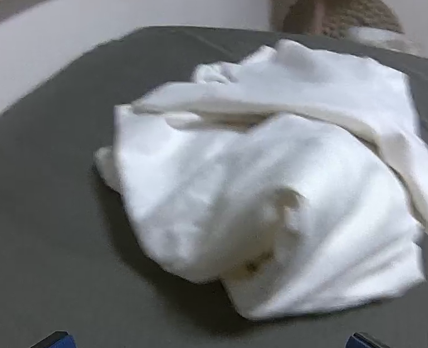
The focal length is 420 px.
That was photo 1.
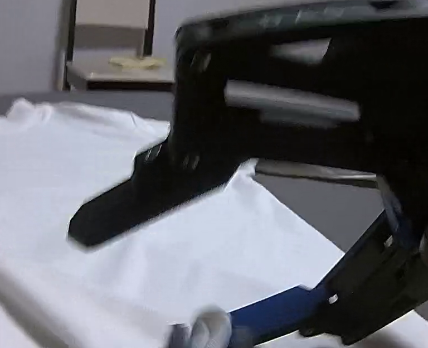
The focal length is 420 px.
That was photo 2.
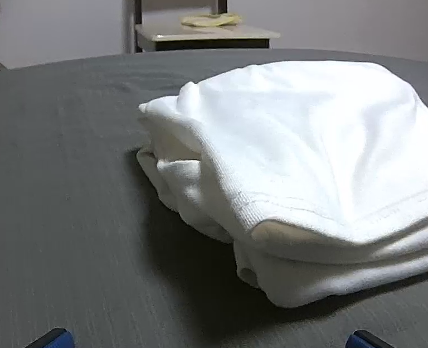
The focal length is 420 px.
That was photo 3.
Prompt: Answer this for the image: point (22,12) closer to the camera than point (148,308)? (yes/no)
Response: no

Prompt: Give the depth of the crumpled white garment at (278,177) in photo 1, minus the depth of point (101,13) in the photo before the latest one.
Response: -147.5 centimeters

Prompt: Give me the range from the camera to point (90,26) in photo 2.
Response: 171.3 centimeters

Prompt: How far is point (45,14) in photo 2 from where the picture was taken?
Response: 164.4 centimeters

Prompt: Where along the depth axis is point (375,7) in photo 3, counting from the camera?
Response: 208.8 centimeters

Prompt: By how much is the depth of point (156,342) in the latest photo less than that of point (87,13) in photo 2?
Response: 152.0 centimeters

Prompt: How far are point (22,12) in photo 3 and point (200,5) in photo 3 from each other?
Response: 73.9 centimeters

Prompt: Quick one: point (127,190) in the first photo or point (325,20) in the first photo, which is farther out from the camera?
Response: point (325,20) in the first photo

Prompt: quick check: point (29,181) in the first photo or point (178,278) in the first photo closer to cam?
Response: point (178,278) in the first photo

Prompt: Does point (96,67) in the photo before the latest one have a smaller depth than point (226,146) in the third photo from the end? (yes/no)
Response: no

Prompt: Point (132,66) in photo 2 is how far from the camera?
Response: 163.0 centimeters

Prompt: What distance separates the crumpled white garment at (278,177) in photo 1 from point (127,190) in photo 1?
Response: 11.6 centimeters

